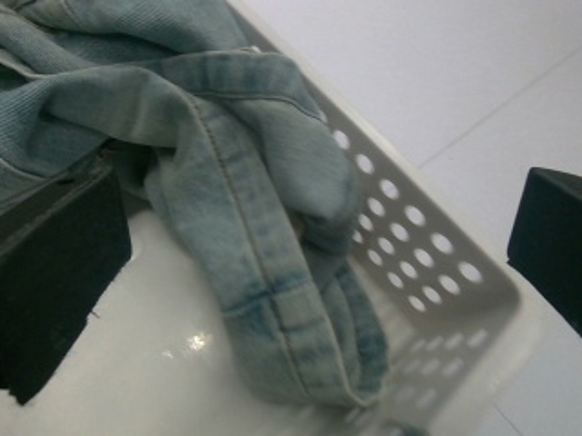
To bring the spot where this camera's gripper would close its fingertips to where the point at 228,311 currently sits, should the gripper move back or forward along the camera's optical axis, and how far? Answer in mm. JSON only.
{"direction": "forward", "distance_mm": 39}

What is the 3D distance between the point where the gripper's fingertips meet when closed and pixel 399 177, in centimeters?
5.9

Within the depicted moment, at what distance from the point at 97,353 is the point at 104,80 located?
0.125m

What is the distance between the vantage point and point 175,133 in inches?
7.00

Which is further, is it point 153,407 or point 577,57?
point 577,57

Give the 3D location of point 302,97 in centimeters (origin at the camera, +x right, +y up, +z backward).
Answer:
(0.5, 4.7, -15.4)

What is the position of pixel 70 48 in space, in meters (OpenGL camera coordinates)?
(-0.096, 0.074, -0.171)

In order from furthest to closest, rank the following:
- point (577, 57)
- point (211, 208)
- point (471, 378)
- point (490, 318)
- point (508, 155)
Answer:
point (577, 57)
point (508, 155)
point (211, 208)
point (490, 318)
point (471, 378)

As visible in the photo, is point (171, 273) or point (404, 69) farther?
point (404, 69)

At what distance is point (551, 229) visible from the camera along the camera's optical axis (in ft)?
0.254

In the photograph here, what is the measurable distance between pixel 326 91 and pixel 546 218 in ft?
0.347

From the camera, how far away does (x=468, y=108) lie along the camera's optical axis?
10.93 inches

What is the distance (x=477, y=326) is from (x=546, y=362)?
98 mm

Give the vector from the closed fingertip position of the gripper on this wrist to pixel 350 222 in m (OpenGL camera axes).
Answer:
(0.020, -0.006, -0.055)

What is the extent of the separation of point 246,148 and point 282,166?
0.027 m

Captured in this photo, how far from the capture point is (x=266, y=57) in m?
0.151

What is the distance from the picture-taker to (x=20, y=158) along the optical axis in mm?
149

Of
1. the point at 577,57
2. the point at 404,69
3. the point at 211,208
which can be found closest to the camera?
the point at 211,208

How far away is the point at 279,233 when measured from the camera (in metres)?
0.155

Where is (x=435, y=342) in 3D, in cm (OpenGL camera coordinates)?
(6.2, -5.3, -16.8)

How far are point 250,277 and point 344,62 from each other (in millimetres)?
198

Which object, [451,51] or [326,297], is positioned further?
[451,51]

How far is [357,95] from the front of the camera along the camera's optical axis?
27.3cm

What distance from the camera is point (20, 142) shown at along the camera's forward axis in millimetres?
148

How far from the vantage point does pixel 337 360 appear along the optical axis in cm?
14.4

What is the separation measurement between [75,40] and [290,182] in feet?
0.374

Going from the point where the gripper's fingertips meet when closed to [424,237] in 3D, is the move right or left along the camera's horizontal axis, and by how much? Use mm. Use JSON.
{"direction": "right", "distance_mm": 49}
